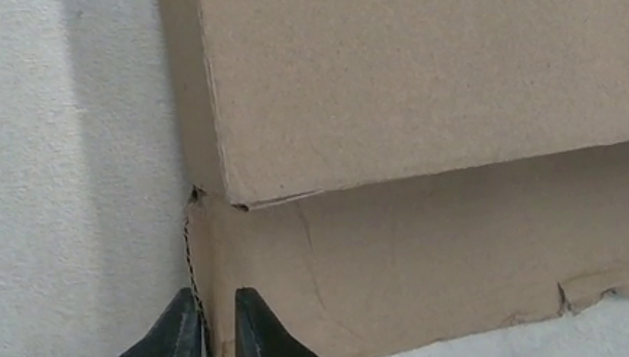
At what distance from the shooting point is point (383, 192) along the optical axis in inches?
7.28

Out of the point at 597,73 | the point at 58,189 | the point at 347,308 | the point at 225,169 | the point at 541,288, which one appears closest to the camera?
the point at 225,169

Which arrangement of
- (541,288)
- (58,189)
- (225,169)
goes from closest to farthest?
(225,169) < (58,189) < (541,288)

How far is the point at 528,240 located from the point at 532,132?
84mm

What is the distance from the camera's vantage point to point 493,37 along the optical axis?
122mm

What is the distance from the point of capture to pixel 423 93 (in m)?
0.12

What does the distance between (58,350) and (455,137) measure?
0.12 metres

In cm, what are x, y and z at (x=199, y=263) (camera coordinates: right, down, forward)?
(-3.2, 2.3, 17.1)

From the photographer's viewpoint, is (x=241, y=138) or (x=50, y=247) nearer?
(x=241, y=138)

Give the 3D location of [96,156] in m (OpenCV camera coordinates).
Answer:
(-0.058, -0.006, 0.160)

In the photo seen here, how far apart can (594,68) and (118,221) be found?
4.58 inches

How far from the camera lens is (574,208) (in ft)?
0.68

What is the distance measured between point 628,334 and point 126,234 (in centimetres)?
16.3

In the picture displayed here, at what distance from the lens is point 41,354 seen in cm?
15.9

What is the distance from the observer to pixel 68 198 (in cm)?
15.9

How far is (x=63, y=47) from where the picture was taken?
156 mm

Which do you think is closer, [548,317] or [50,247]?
[50,247]

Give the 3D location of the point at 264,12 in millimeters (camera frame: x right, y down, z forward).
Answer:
(-9, -29, 110)

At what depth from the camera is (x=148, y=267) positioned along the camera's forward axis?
167 mm

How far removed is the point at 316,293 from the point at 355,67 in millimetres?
85

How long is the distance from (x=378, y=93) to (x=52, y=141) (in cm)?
8.9

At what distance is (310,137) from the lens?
0.11 meters

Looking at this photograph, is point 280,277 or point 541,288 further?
point 541,288
